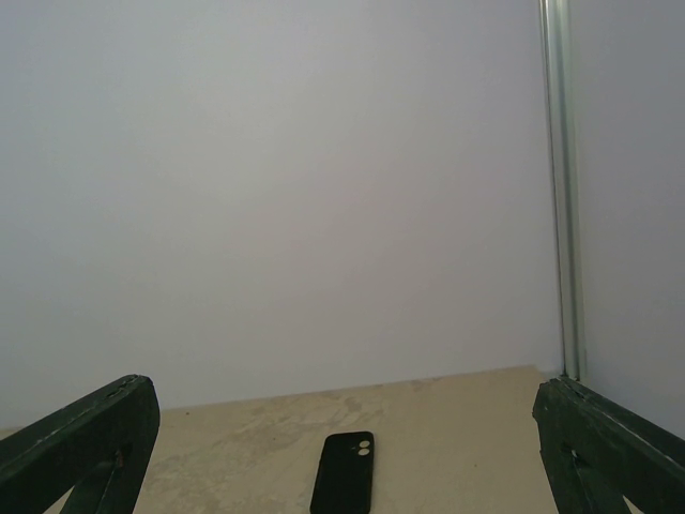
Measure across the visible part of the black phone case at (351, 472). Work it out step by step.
Real size ≈ 7.5 cm
Edges: (318, 471), (371, 474)
Size in pixels = √((371 - 318)² + (474 - 471)²) = 53 px
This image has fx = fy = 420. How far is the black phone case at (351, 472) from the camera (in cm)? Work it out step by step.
Distance = focal length × real size / size in pixels = 420 × 7.5 / 53 = 59.4 cm
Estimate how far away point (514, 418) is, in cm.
62.6
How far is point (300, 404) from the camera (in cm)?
76.8
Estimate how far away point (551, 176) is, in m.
0.669
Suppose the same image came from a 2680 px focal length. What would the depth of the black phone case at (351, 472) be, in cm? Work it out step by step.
Distance = focal length × real size / size in pixels = 2680 × 7.5 / 53 = 379.2 cm
